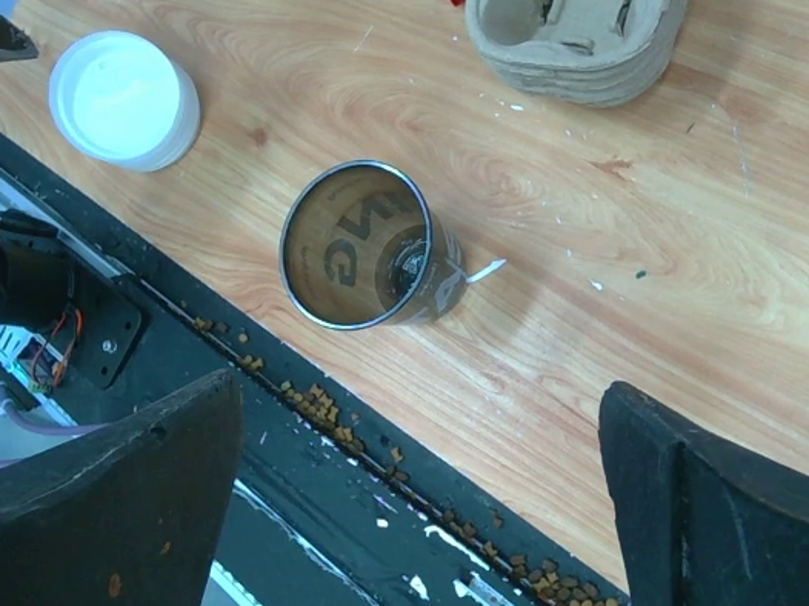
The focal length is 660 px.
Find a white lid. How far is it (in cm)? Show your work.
Position in the image: (114, 83)
Edges: (55, 66), (173, 125)
Span in pixels = √((173 - 55)² + (125 - 66)²) = 132 px
True span ≈ 9.3 cm
Distance from the camera = focal length × true span / span in pixels = 660 × 9.3 / 132 = 46.5 cm
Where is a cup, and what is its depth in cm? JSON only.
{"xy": [372, 271], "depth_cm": 41.0}
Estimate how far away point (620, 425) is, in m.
0.130
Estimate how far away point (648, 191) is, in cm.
37.8
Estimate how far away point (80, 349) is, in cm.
52.1
